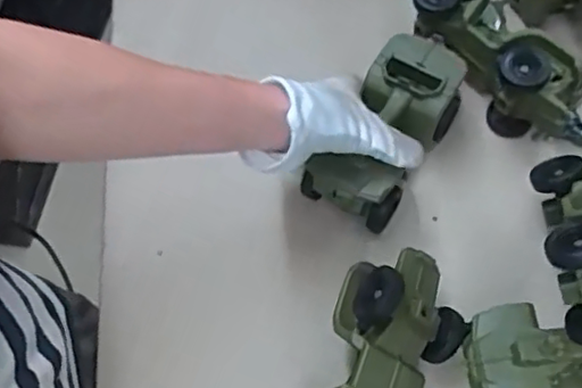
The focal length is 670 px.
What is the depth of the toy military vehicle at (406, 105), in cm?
59.3
